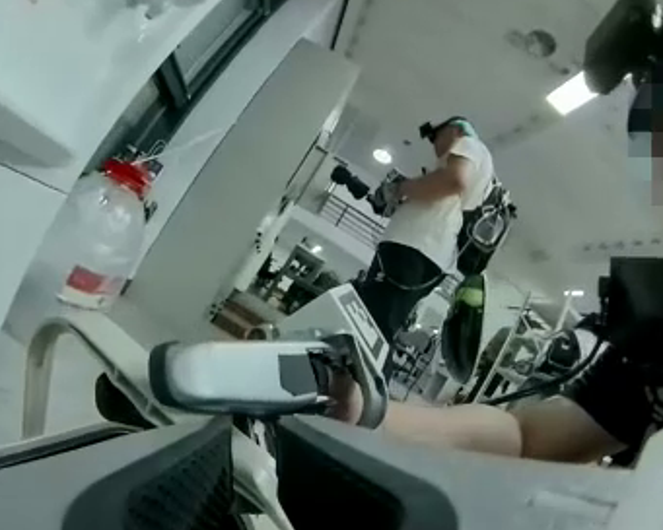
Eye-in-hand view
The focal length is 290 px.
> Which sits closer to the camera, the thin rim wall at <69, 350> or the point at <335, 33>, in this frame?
the thin rim wall at <69, 350>
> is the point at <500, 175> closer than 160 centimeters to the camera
no
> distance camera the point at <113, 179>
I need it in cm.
approx. 53.3 centimeters
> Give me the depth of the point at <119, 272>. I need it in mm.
approx. 591 millimeters
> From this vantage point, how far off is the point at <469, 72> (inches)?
approx. 93.3 inches
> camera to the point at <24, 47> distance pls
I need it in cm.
approx. 13.9 centimeters
